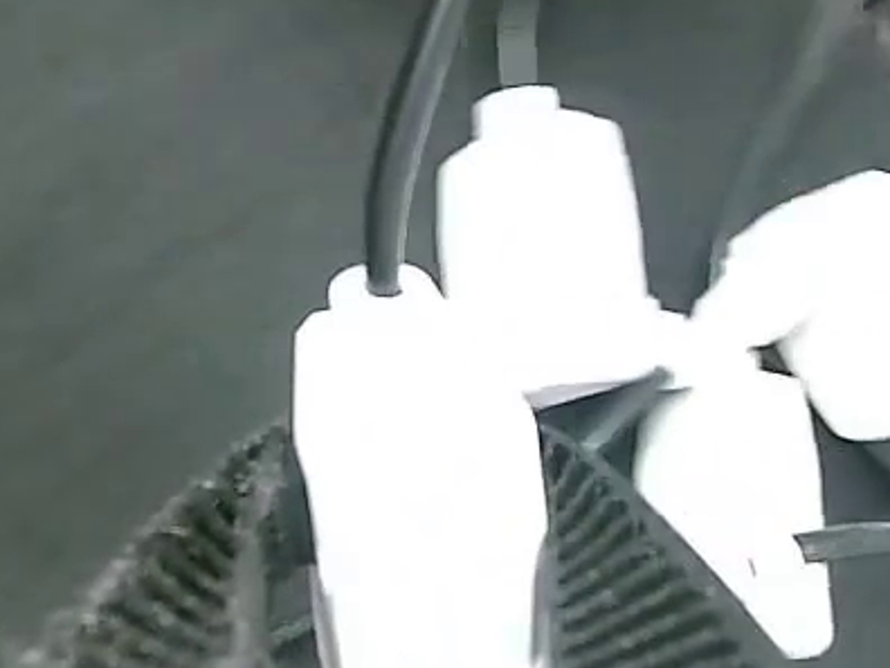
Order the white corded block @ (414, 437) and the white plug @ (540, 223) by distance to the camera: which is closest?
The white corded block
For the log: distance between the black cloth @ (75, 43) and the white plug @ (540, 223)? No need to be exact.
4 inches
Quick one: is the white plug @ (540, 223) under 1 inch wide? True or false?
False
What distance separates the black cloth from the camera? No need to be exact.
7 inches
